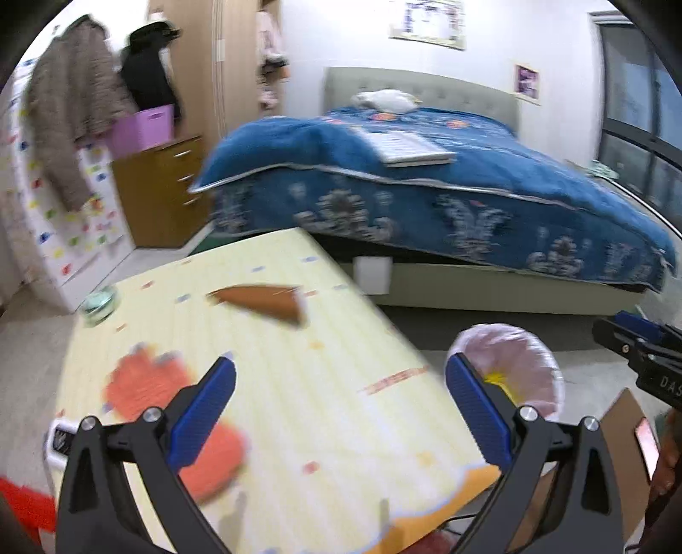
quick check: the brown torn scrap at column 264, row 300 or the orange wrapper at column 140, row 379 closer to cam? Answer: The orange wrapper.
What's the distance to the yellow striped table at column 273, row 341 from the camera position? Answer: Around 271 mm.
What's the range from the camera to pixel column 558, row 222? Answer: Around 468 mm.
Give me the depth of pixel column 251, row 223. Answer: Around 589 mm.
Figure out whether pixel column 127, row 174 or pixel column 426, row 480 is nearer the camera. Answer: Pixel column 426, row 480.
